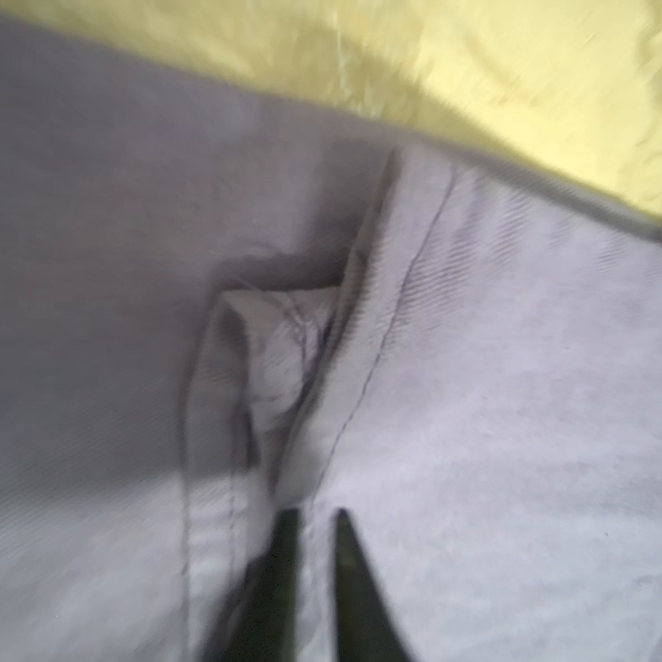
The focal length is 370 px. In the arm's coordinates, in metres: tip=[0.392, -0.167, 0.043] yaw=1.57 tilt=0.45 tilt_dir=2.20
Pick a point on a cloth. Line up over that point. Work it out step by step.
Cloth: at (551, 402)
Where the gripper would land: (306, 501)
Gap right in the picture ≈ 0.089 m
Gap up in the picture ≈ 0.016 m
Picture right, in the arm's axes = (cos(yaw), sin(yaw)) = (cos(1.57), sin(1.57)) = (0.001, 1.000)
Picture up, in the arm's axes = (-sin(yaw), cos(yaw)) = (-1.000, 0.001)
Move = gap right × picture right + gap up × picture up = 0.089 × (0.001, 1.000) + 0.016 × (-1.000, 0.001) = (-0.016, 0.089) m
New position = tip + move = (0.392, -0.167) + (-0.016, 0.089) = (0.376, -0.078) m
Length of the move = √((-0.016)² + 0.089²) = 0.090 m
Lined up before moving (within 0.02 m)? 0.090 ≥ 0.02, so no
